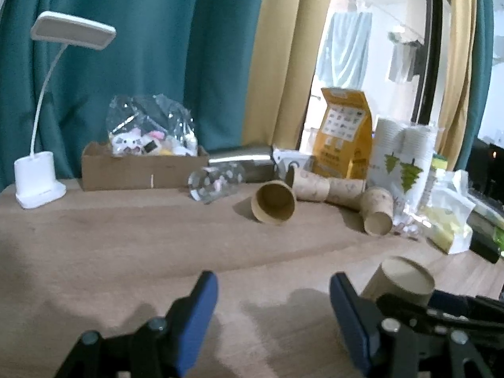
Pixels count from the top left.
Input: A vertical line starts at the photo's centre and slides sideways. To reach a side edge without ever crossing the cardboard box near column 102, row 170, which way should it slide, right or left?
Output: Right.
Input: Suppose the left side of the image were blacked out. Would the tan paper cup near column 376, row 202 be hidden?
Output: No.
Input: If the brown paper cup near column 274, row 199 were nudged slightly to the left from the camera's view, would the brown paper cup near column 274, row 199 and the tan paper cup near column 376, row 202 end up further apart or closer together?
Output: Further apart.
